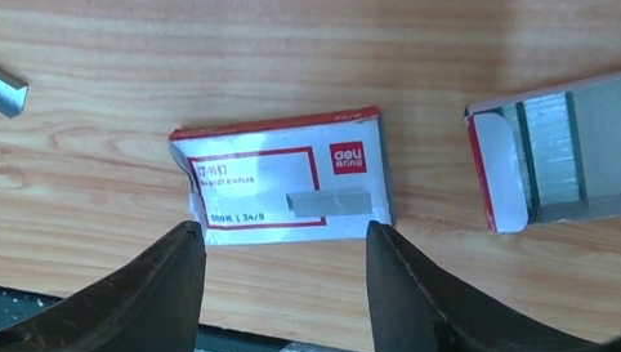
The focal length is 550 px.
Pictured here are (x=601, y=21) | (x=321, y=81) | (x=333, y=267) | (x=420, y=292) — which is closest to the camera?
(x=420, y=292)

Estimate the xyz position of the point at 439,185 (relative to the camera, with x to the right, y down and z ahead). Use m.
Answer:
(0.040, 0.003, 0.173)

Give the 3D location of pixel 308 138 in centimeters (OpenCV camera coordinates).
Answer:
(-0.1, -1.1, 16.4)

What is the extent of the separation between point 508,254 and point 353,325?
0.061m

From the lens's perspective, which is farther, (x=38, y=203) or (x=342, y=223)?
(x=38, y=203)

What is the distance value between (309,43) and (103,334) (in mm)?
111

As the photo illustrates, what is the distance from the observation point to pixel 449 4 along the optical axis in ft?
0.492

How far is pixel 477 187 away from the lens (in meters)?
0.171

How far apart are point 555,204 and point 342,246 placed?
6.8cm

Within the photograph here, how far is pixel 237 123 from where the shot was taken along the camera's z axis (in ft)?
0.587

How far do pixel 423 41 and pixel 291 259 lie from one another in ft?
0.289

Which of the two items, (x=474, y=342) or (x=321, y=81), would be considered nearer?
(x=474, y=342)

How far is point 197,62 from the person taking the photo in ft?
0.567

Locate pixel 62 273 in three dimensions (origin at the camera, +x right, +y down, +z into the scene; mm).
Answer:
(-104, 41, 226)

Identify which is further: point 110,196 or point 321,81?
point 110,196

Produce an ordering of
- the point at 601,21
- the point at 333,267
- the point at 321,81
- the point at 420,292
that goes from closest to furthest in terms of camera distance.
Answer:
the point at 420,292 < the point at 601,21 < the point at 321,81 < the point at 333,267

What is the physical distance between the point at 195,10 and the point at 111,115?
50 mm

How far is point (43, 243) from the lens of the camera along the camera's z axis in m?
0.221

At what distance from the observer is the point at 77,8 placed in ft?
0.569

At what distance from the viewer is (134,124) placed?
7.38 inches

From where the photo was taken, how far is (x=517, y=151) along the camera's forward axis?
155mm

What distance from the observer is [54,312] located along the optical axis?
0.085 m

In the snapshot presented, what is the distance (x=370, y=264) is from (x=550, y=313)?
8.1cm
